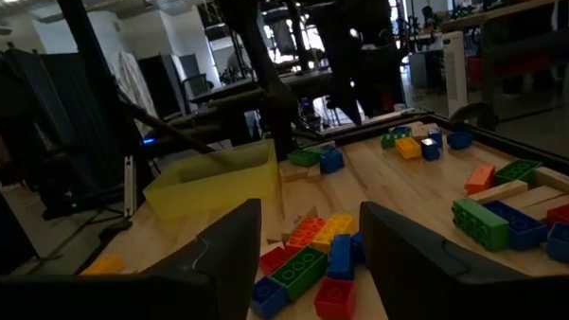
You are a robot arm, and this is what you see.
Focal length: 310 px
<question>depth of the spot at (476, 95)</question>
<answer>Roughly 3041mm.</answer>
<question>How far does the camera sit from the spot at (434, 182)?</question>
<answer>The depth is 487mm.</answer>
<question>Camera distance of the spot at (372, 109)?</question>
<answer>About 606mm from the camera.</answer>
